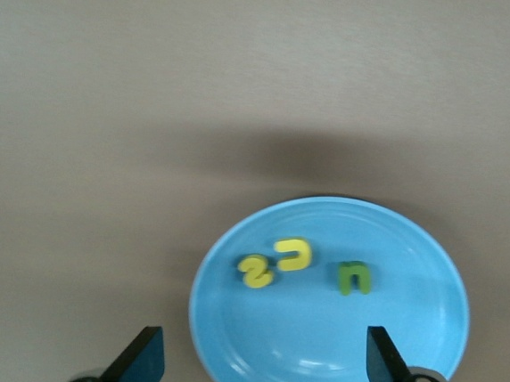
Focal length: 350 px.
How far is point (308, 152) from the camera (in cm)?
23.8
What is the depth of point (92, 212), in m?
0.263
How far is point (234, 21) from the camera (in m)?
0.218
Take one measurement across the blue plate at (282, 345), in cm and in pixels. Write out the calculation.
Physical size ≈ 19.2 cm
Edge pixels: (190, 304), (467, 304)
Apparent size = 467 - 190 = 277 px
